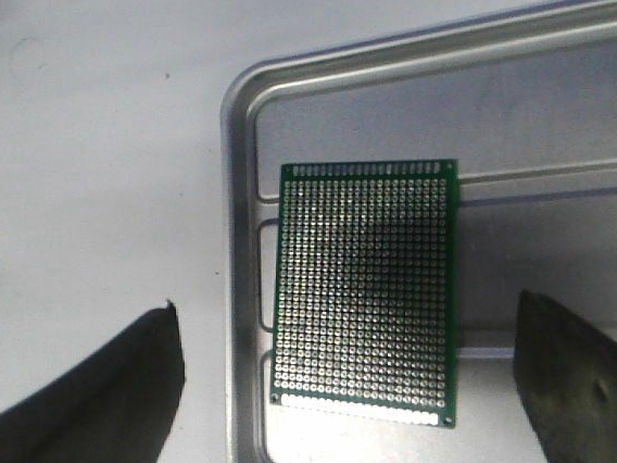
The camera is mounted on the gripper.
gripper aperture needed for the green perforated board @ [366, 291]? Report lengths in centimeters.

Looks like 6.0cm.

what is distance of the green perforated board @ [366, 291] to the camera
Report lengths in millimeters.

Somewhere near 173mm.

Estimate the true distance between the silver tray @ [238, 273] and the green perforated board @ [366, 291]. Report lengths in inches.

Around 1.8in, point to point.

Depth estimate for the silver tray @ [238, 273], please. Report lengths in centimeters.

Looks like 18.7cm.

